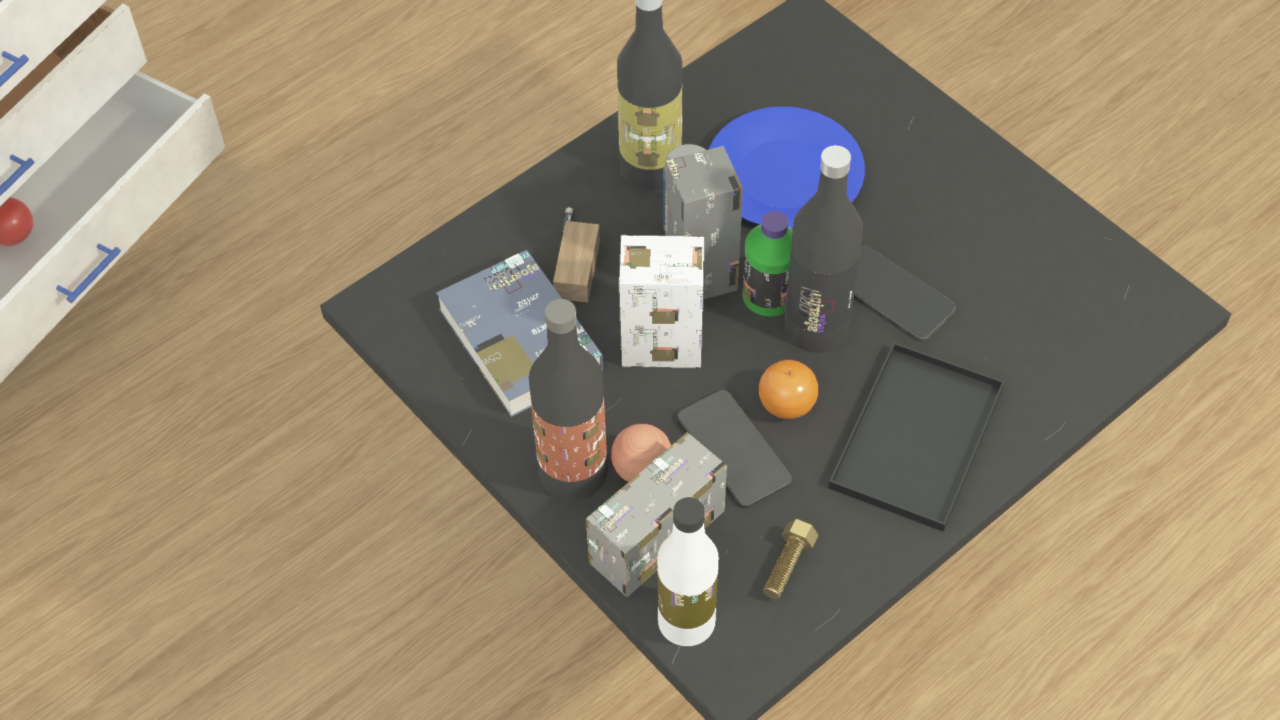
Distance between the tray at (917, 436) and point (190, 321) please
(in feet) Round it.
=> 4 feet
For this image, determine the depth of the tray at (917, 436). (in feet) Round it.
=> 7 feet
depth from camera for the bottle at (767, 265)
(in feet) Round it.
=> 7 feet
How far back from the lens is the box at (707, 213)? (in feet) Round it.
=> 7 feet
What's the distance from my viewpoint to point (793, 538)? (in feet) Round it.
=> 7 feet
